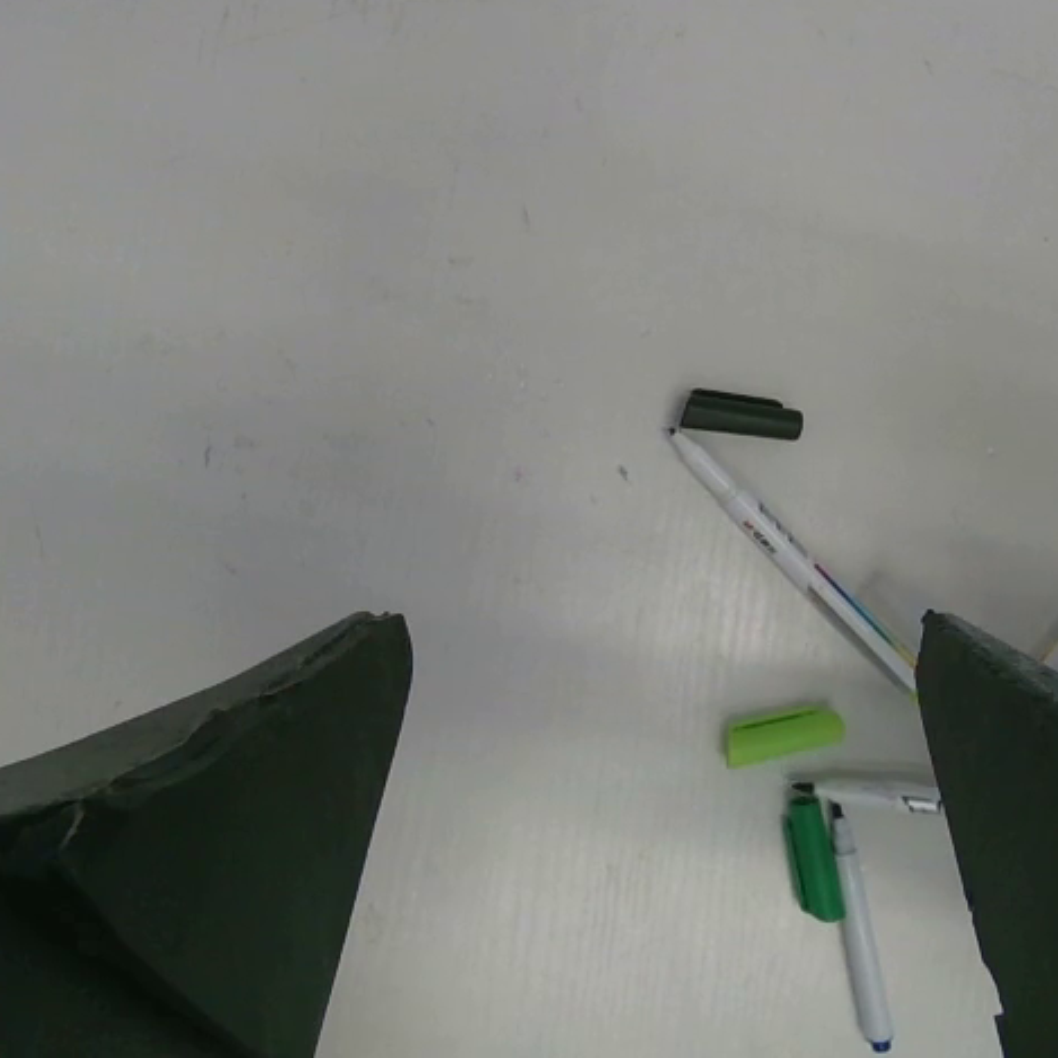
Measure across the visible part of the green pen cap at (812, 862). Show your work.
Physical span ≈ 4.2 cm
Edge pixels: (799, 797), (825, 920)
Apparent span = √((825 − 799)² + (920 − 797)²) = 126 px
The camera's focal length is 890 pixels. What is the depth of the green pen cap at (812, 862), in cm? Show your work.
Depth = focal length × physical span ÷ apparent span = 890 × 4.2 ÷ 126 = 29.7 cm
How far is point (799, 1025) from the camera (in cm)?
30.7
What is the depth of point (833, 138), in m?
0.314
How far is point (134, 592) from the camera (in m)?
0.274
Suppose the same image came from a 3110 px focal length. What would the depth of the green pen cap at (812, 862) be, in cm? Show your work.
Depth = focal length × physical span ÷ apparent span = 3110 × 4.2 ÷ 126 = 103.7 cm
